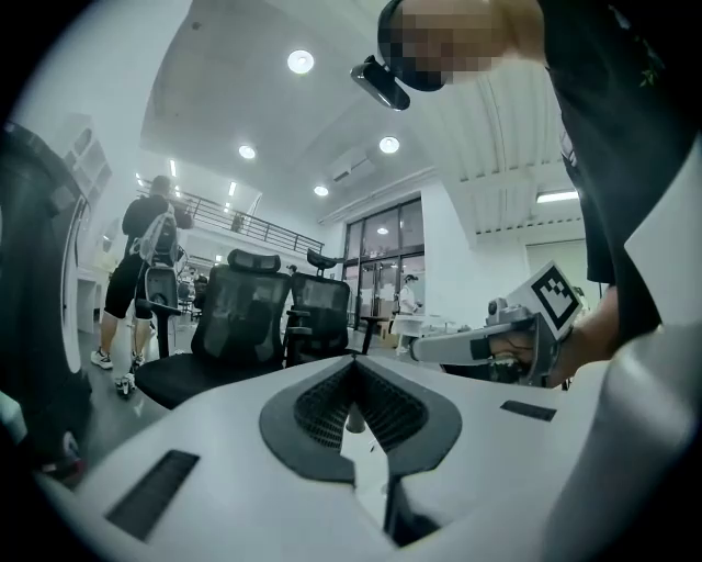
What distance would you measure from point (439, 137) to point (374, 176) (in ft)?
15.795

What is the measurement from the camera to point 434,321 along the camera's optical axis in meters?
2.895

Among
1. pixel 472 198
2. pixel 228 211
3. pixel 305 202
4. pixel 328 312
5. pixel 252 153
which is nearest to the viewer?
pixel 328 312

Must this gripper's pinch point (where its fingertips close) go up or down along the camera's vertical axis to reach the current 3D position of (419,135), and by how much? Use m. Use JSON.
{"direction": "up", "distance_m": 1.390}

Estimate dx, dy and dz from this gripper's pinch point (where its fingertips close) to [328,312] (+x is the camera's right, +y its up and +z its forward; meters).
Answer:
(-0.195, -0.220, 1.195)

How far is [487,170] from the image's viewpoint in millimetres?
1585

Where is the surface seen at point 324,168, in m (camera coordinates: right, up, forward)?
(-0.994, 3.973, 5.271)

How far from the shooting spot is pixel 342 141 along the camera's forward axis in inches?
165.42

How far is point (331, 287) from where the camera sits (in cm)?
141.5

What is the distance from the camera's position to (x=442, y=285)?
3796mm

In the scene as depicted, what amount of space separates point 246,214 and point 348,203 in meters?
3.966

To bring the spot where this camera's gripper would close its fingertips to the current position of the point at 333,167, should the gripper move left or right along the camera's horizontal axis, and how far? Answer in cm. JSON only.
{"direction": "left", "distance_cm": 59.5}

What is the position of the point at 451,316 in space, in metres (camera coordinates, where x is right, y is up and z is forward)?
(2.363, -0.909, 3.518)

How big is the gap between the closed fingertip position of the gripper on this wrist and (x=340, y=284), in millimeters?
1360

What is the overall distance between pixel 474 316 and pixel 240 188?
8925mm

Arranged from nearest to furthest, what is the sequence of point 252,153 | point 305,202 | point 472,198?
point 472,198
point 252,153
point 305,202

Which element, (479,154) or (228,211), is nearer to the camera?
(479,154)

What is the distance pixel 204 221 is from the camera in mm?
4220

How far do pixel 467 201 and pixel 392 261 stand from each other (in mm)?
3348

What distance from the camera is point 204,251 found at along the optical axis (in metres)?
4.535

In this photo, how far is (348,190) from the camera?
6269mm

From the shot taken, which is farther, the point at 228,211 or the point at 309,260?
the point at 228,211

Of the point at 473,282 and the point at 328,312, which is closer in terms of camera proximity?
the point at 328,312

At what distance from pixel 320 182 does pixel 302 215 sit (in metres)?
1.844

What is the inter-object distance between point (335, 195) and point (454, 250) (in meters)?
5.241

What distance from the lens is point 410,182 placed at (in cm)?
466.4

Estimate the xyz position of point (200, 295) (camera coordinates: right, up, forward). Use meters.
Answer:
(-4.111, -0.473, 3.538)
